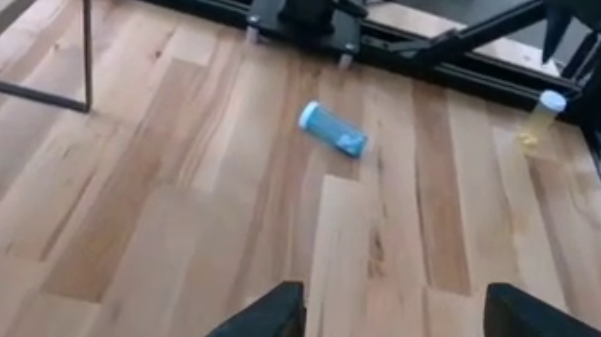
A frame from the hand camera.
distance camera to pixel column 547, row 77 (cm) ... 68.6
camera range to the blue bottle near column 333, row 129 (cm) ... 52.2
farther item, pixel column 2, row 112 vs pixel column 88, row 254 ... pixel column 2, row 112
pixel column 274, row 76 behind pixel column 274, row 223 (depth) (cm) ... 14.9
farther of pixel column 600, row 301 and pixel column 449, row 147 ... pixel column 449, row 147
